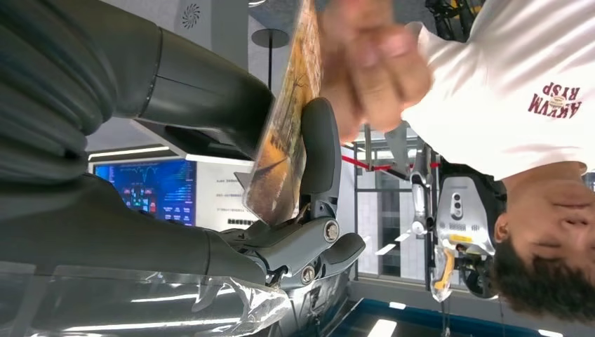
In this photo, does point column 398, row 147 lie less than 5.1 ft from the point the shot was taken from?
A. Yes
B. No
B. No
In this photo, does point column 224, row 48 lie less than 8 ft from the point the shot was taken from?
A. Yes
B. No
A. Yes
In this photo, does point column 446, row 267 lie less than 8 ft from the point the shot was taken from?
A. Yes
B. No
A. Yes
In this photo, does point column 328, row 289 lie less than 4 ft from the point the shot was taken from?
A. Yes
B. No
B. No
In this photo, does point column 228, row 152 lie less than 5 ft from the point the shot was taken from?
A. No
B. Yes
B. Yes
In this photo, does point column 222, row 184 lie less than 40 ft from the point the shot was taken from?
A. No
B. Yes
B. Yes
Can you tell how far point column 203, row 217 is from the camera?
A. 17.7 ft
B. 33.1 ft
A. 17.7 ft
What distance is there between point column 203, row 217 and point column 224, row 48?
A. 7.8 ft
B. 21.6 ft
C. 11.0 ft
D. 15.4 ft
D. 15.4 ft
